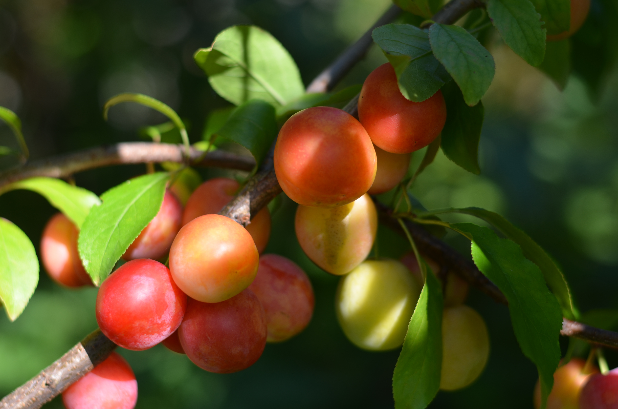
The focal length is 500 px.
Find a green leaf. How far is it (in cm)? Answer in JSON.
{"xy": [532, 255], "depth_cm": 14.8}
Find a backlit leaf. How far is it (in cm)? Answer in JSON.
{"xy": [251, 67], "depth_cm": 17.4}
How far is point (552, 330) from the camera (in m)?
0.12
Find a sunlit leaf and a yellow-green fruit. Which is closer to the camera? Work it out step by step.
Sunlit leaf: pixel (119, 222), depth ≈ 13.6 cm
Yellow-green fruit: pixel (377, 304), depth ≈ 15.7 cm
Compare the depths: 13.6 < 15.7
Closer to the camera: sunlit leaf
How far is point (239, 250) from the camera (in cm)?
11.8
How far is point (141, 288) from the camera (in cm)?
11.8
